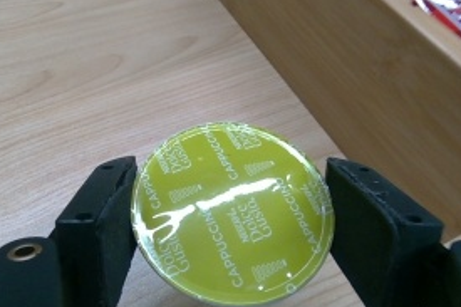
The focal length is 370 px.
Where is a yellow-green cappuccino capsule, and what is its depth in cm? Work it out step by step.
Pixel: (232, 208)
Opposite edges: (131, 214), (332, 214)
Apparent size = 332 − 131 = 201 px
Actual size ≈ 4.6 cm
Depth = focal length × actual size ÷ apparent size = 370 × 4.6 ÷ 201 = 8.5 cm
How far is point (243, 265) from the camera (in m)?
0.07
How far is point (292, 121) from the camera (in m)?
0.20
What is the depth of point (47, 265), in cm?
6.2
